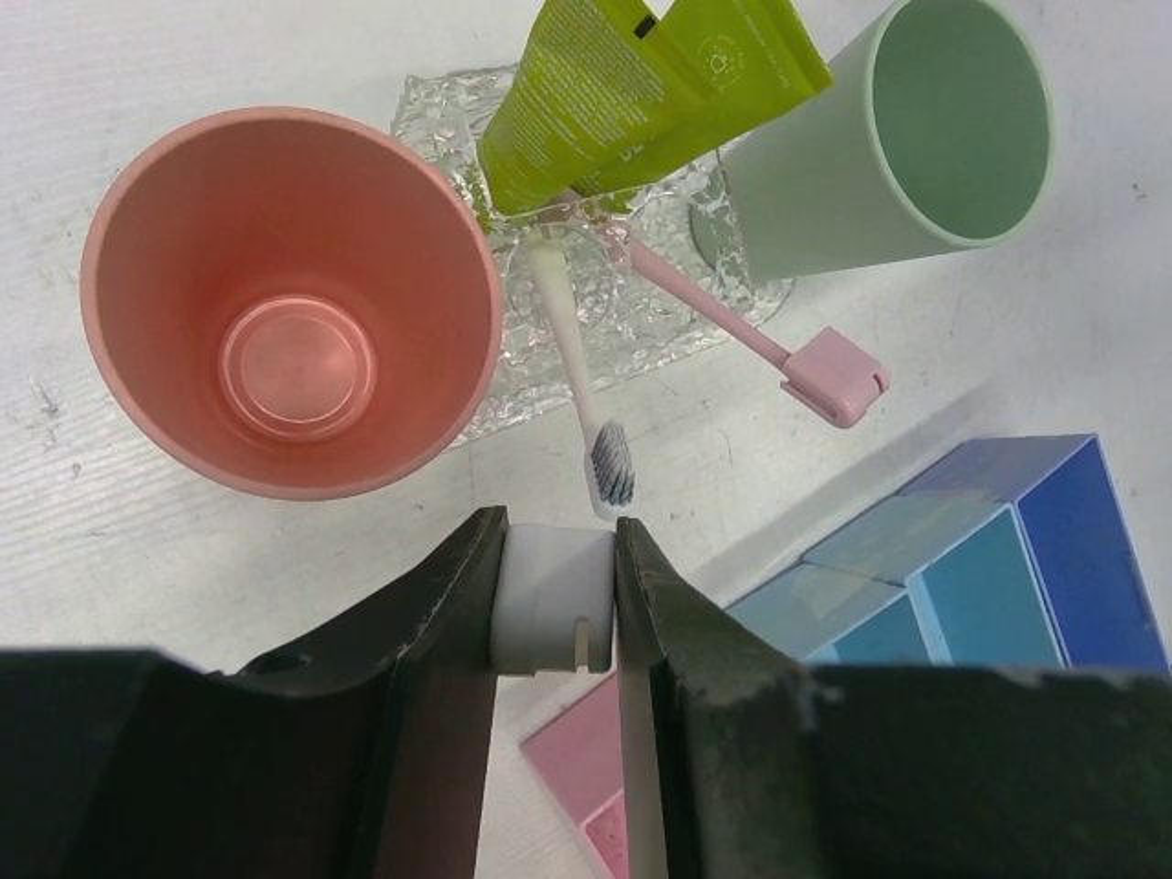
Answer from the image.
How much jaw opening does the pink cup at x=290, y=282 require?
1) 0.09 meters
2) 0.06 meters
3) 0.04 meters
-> 1) 0.09 meters
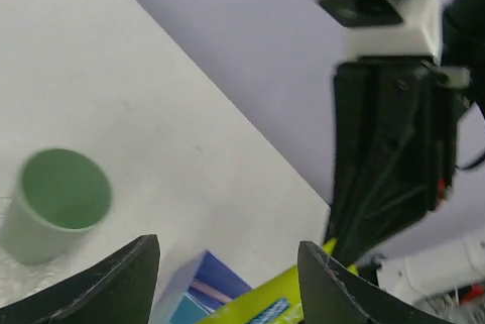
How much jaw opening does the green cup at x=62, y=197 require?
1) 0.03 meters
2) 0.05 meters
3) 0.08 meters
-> 3) 0.08 meters
